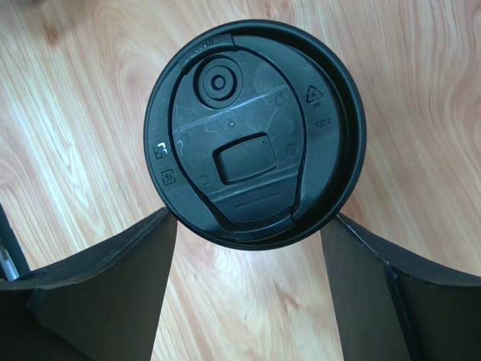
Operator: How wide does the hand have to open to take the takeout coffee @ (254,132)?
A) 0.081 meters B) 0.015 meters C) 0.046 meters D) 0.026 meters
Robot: A
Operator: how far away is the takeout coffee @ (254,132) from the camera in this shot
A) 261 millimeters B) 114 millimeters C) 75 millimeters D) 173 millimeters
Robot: B
